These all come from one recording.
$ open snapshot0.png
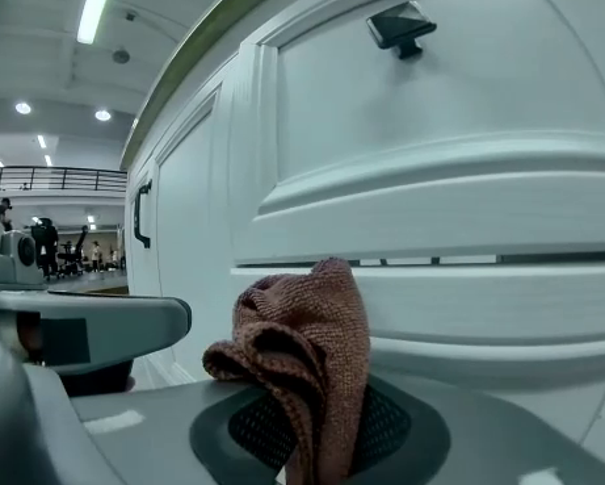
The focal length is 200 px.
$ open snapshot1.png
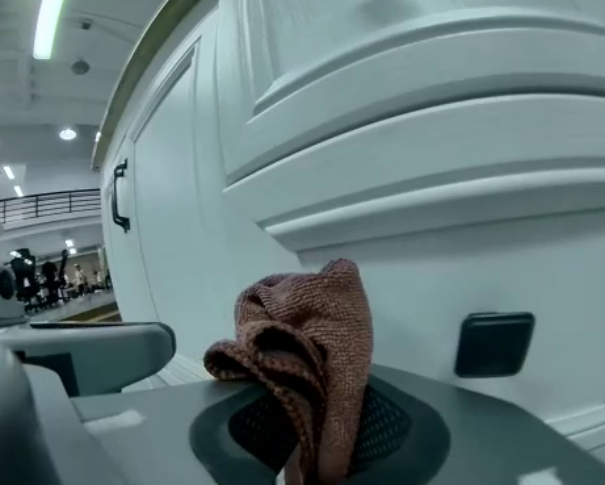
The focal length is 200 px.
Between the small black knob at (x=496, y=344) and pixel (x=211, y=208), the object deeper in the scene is pixel (x=211, y=208).
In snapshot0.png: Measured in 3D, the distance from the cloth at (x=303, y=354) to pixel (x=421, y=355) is 5 cm.
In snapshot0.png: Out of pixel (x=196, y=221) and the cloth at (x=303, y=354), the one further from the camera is pixel (x=196, y=221).
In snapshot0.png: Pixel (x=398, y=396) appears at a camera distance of 6 cm.
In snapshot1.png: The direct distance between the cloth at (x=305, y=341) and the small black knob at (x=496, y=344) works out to 8 cm.
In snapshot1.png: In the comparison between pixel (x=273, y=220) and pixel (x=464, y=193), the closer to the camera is pixel (x=464, y=193).
